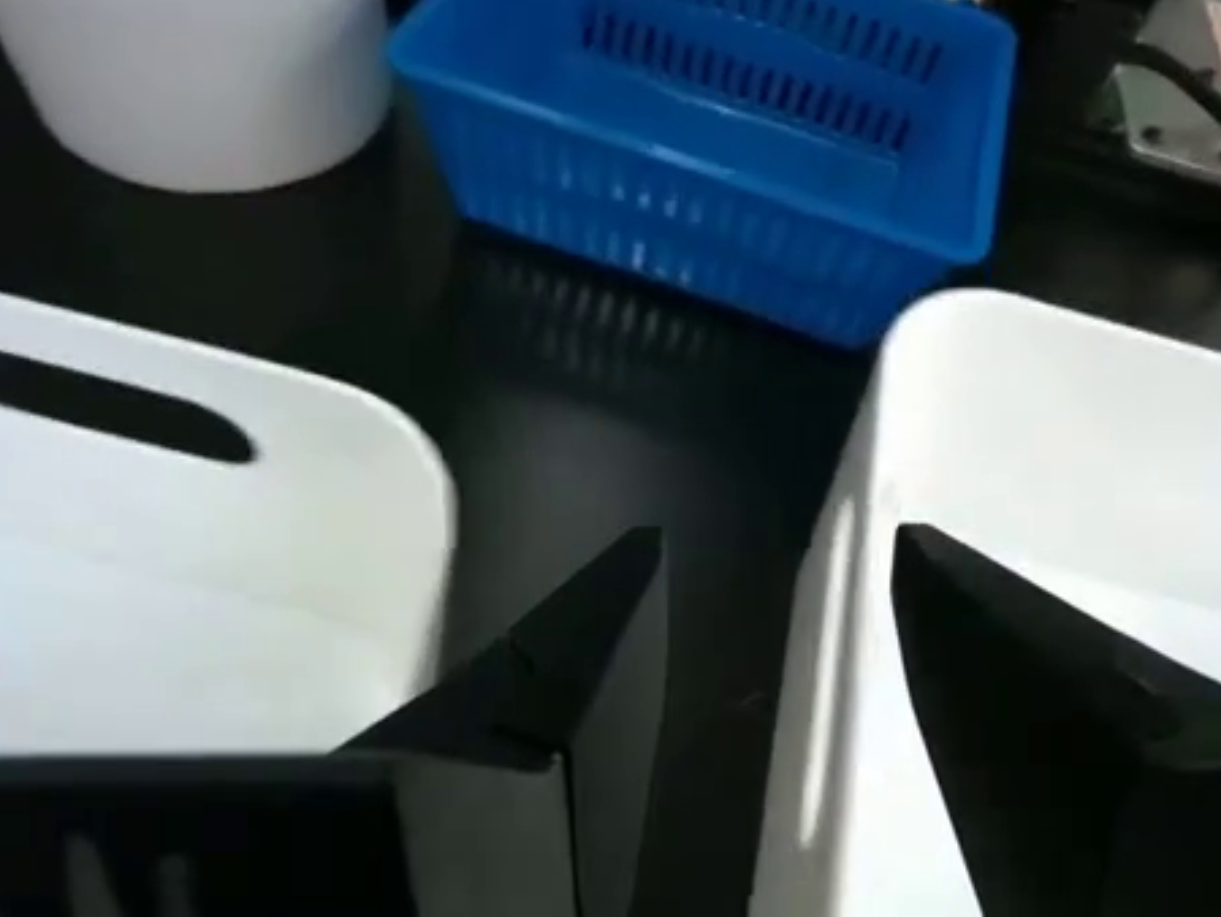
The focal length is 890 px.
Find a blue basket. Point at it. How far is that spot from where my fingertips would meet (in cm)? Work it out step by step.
Where the fingertips would meet: at (804, 582), depth: about 10.9 cm
Blue basket: at (701, 104), depth: about 31.0 cm
Forward = object depth - fingertip depth = 31.0 - 10.9 = 20.1 cm
Right of the fingertips: about -1.7 cm
Down from the fingertips: about -13.3 cm
Total distance = sqrt(forward^2 + right^2 + down^2) = sqrt(20.1^2 + (-1.7)^2 + (-13.3)^2) = 24.2 cm
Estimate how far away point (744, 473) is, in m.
0.231
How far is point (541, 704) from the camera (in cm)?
6.5
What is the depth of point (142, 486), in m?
0.156
